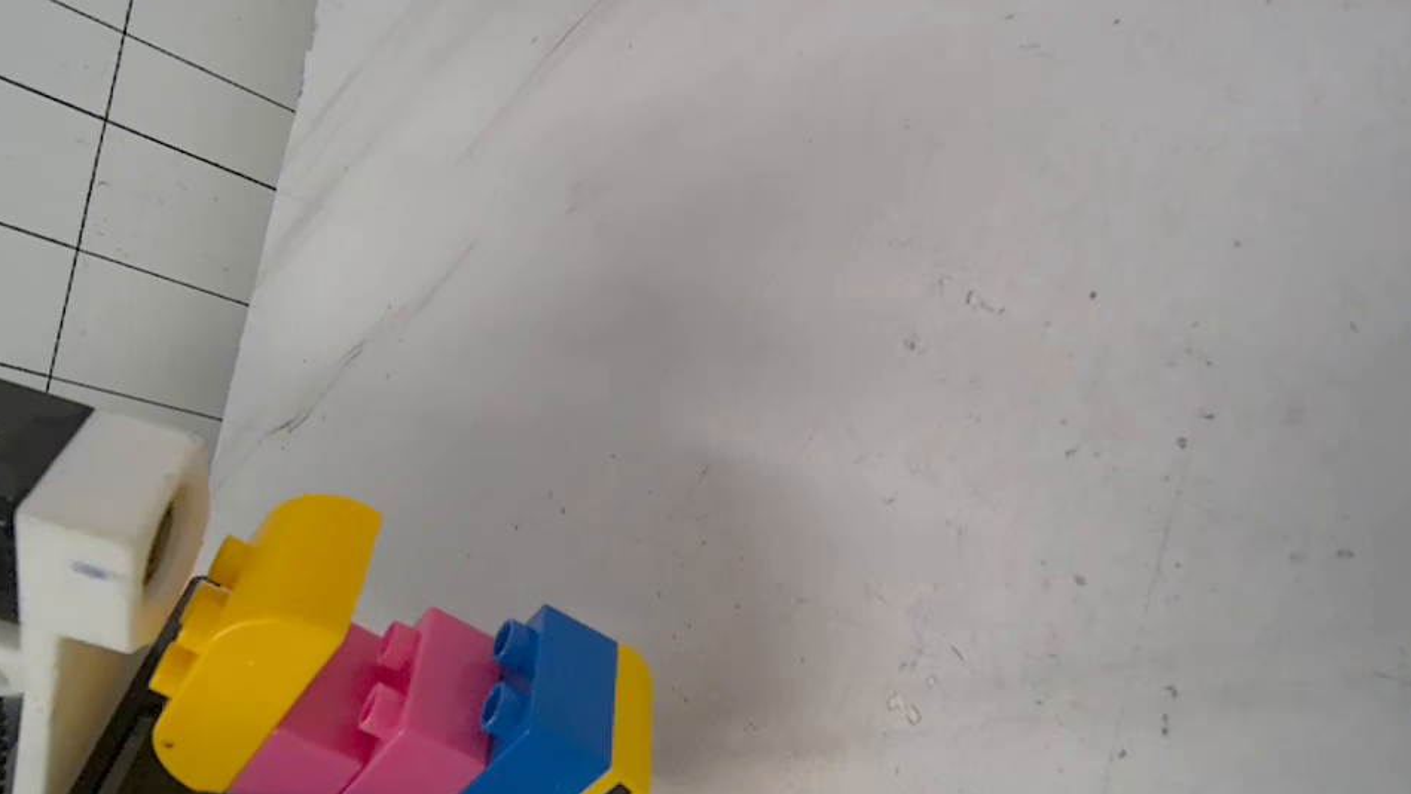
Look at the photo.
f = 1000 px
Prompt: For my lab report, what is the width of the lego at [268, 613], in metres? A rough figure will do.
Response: 0.03 metres

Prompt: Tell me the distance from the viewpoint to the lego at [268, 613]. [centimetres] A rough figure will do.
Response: 19 centimetres

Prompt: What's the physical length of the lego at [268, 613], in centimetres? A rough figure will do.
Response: 6 centimetres

